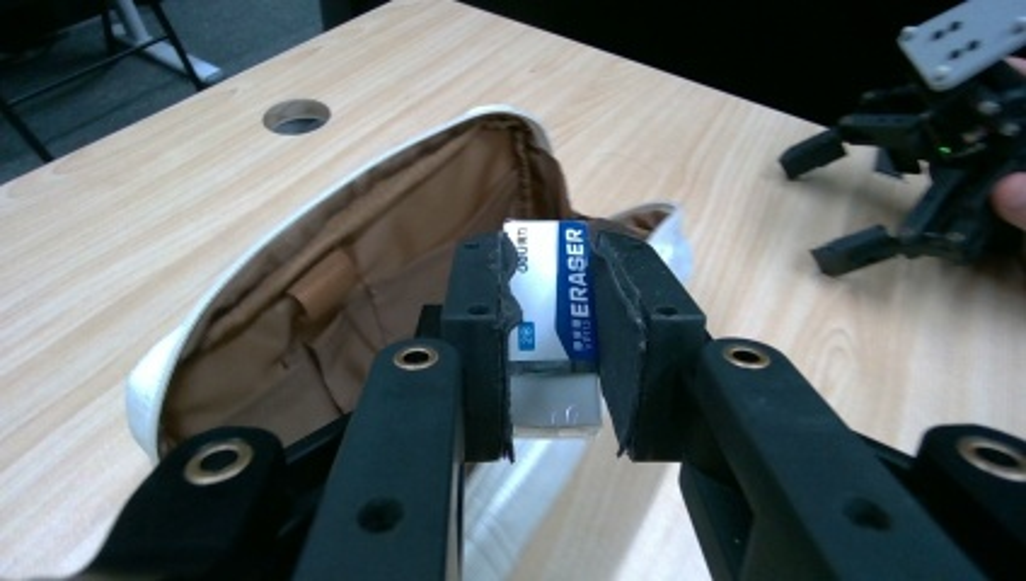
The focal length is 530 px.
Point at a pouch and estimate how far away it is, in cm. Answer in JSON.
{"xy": [262, 361], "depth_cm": 18.0}
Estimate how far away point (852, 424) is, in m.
0.26
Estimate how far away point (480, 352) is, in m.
0.08
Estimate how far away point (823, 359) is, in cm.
28.4
